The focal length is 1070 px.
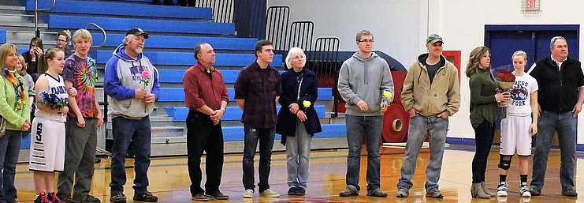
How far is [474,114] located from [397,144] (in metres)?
7.81

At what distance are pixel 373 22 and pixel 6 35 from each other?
675cm

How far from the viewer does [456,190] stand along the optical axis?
11.0m

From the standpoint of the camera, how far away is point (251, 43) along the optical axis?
779 inches

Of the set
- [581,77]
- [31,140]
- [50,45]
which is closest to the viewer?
[31,140]

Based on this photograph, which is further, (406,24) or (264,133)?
(406,24)

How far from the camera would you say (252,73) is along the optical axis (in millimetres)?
10168

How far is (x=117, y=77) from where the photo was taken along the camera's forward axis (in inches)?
377

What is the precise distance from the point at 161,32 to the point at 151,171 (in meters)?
6.25

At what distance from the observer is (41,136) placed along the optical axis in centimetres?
891

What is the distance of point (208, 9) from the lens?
66.7 ft

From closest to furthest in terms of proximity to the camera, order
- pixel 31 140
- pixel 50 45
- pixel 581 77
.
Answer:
1. pixel 31 140
2. pixel 581 77
3. pixel 50 45

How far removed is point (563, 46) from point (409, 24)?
9.14 m

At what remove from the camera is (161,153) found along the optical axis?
15.6 meters

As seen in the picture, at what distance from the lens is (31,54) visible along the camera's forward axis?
13.3 metres

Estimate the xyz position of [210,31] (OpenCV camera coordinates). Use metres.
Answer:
(-1.50, -1.29, 19.78)

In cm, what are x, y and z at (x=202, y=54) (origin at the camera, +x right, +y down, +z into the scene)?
(-82, -43, 980)

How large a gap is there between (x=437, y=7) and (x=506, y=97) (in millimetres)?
9212

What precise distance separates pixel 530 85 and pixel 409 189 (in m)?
1.58

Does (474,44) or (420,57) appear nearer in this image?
(420,57)

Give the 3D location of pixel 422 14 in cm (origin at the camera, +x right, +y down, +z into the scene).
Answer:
(235, -157, 1932)

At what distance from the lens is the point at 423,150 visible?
16955 mm

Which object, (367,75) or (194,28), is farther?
(194,28)
